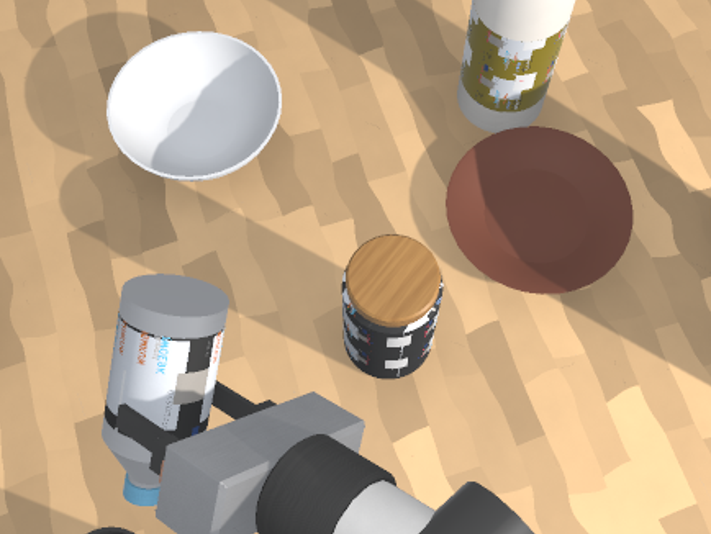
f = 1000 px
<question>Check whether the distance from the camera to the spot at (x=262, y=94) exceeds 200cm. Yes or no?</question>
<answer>no</answer>
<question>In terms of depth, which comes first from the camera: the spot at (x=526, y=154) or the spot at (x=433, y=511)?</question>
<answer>spot at (x=433, y=511)</answer>
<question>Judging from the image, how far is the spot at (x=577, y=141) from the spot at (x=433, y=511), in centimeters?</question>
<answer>50.9</answer>
